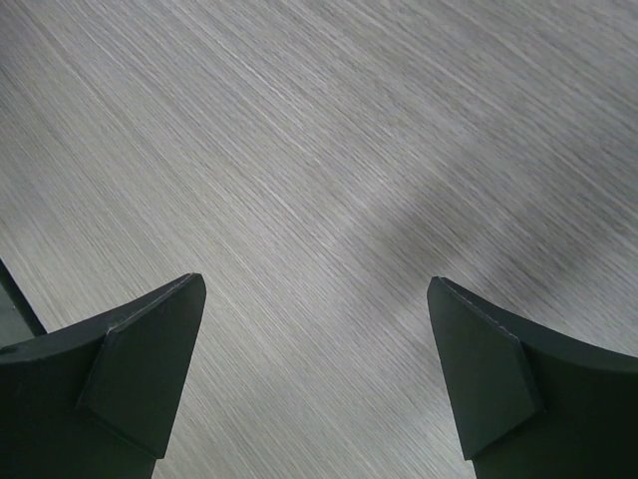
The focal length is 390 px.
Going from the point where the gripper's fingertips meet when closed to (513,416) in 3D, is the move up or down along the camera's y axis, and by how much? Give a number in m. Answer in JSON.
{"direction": "down", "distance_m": 0.021}

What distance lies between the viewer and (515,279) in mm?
199

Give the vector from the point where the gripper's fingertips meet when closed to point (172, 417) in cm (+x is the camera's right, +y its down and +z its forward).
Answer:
(-4.4, 3.9, -2.7)

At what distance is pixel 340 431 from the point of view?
0.820ft

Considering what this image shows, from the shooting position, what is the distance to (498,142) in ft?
0.648

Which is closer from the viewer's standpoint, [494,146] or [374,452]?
[494,146]

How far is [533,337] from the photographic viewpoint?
0.285ft

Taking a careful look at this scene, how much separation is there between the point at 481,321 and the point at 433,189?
125 mm

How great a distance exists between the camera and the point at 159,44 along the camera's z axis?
293mm

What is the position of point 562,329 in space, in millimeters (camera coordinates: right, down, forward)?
(120, 45, 191)

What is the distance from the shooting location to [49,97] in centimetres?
35.7

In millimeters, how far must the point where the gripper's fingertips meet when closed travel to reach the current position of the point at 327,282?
98

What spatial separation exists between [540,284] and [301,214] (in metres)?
0.140

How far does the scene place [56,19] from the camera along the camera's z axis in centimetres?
34.4

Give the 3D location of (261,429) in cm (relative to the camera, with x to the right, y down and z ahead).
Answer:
(-4.2, 13.6, 27.8)

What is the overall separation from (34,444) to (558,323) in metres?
0.209

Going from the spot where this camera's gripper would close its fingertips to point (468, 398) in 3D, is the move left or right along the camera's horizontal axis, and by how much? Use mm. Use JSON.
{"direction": "right", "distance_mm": 45}

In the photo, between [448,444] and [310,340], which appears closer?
[448,444]

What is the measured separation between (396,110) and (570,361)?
6.97 inches

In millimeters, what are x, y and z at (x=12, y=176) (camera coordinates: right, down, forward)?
(-314, -64, 393)

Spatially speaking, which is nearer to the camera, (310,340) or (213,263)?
(310,340)

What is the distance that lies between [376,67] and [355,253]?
0.108 metres

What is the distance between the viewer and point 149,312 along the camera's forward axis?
103 millimetres

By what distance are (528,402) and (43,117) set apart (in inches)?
17.37

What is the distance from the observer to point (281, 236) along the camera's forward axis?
258 mm

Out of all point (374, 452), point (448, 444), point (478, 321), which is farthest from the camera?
point (374, 452)

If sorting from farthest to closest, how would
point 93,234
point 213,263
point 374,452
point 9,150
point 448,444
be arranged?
point 9,150 > point 93,234 > point 213,263 > point 374,452 > point 448,444
